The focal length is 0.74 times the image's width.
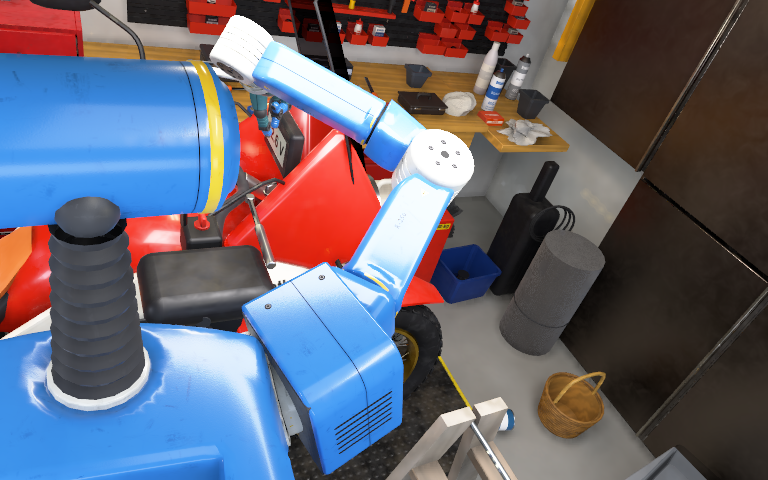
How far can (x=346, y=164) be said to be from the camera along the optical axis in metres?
1.164

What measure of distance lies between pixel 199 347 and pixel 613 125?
2.555 m

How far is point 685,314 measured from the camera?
7.942 feet

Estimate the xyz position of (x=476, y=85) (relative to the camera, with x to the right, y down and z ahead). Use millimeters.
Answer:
(501, -837, 3104)

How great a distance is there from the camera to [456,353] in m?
2.839

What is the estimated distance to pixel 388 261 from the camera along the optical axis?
26.91 inches

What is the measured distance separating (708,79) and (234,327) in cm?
208.2

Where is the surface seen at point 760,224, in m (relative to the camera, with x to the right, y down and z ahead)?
(1.397, -0.057, 2.124)

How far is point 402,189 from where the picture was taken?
744 mm

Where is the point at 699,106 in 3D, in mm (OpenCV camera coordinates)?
(1265, -535, 2297)

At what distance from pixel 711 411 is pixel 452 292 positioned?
1.279 metres

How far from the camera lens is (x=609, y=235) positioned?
8.989 feet

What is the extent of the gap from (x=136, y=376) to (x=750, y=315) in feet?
7.764

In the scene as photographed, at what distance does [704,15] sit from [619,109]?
0.508 m

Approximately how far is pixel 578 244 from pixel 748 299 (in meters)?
0.763

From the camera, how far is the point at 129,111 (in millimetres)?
366

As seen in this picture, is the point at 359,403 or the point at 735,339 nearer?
the point at 359,403

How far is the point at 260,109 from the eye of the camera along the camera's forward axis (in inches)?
37.55

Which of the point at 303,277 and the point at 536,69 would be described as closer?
the point at 303,277

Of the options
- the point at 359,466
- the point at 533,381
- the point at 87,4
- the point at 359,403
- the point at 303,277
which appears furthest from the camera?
the point at 533,381

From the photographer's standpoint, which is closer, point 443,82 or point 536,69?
point 443,82

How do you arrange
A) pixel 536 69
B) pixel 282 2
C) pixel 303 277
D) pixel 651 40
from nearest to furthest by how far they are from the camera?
pixel 303 277 → pixel 651 40 → pixel 282 2 → pixel 536 69

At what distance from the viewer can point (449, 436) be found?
3.574ft
